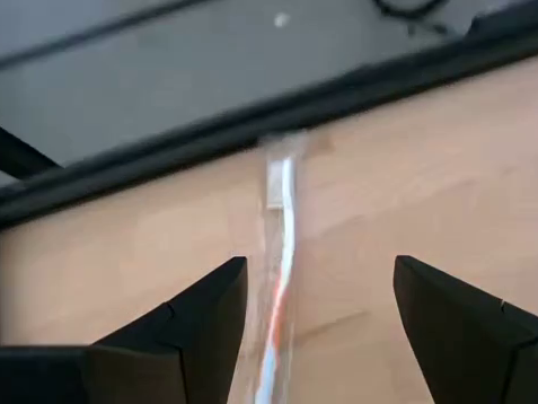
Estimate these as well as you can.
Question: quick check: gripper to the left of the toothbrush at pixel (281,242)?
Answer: No.

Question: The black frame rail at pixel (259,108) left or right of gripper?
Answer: Left.

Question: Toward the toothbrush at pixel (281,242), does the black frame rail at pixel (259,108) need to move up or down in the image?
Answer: Down.

